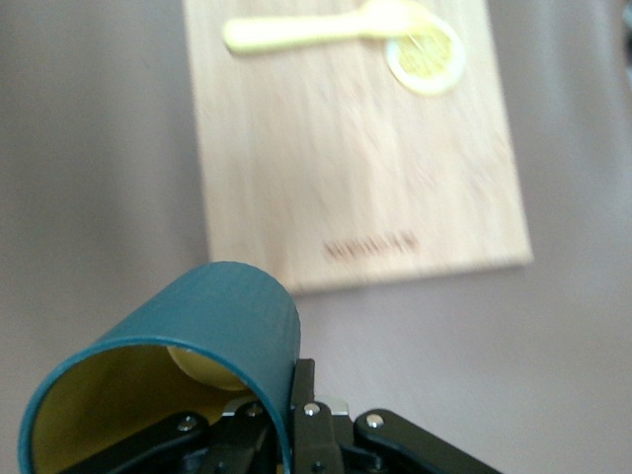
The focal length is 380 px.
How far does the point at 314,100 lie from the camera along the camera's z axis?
29.2 cm

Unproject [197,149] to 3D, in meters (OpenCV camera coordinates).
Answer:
(-0.097, -0.071, 0.305)

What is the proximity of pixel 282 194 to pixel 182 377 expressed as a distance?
0.147 m

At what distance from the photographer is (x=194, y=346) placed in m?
0.104

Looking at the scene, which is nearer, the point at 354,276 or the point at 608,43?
the point at 354,276

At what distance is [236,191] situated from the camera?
0.945 ft

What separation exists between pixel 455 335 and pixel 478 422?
66 mm

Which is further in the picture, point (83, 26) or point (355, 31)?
point (83, 26)

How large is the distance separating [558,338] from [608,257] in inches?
2.92

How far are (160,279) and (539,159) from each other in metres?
0.311

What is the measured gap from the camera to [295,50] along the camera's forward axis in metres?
0.295

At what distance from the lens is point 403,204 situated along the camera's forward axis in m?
0.286

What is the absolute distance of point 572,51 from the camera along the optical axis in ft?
0.996

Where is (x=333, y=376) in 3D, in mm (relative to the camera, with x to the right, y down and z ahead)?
(11, 105, 290)

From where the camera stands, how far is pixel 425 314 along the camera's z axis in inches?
11.51

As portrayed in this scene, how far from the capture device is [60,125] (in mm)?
309

